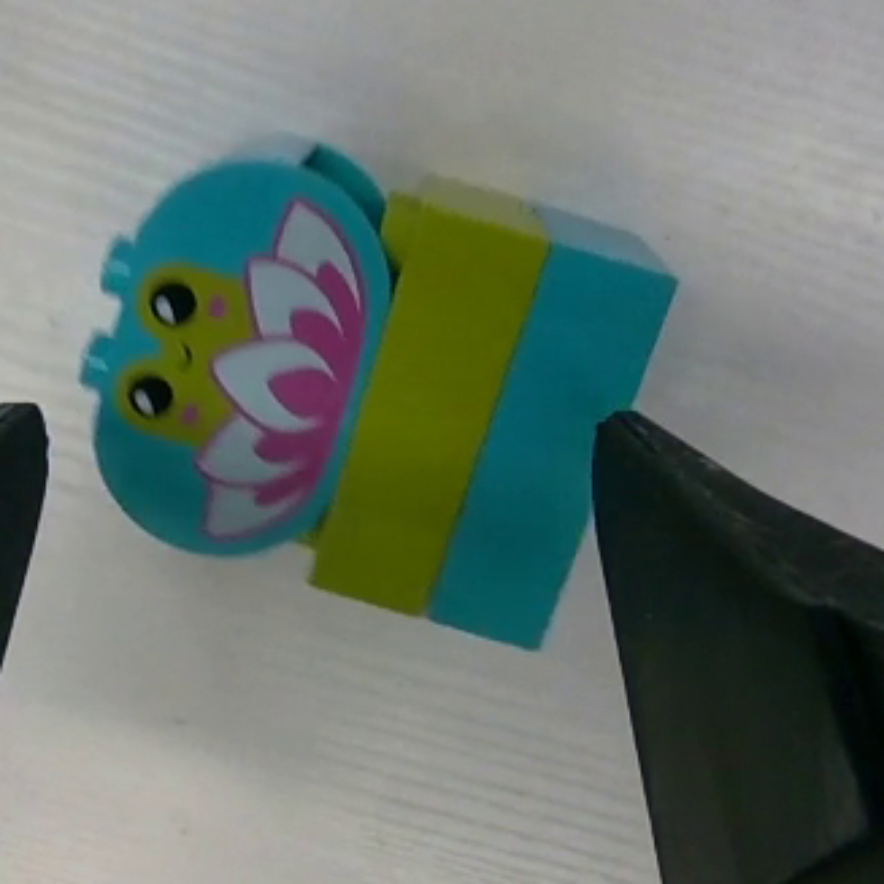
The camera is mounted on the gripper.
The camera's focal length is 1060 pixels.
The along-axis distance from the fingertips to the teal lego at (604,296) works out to 15 millimetres.
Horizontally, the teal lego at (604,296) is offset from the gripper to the right.
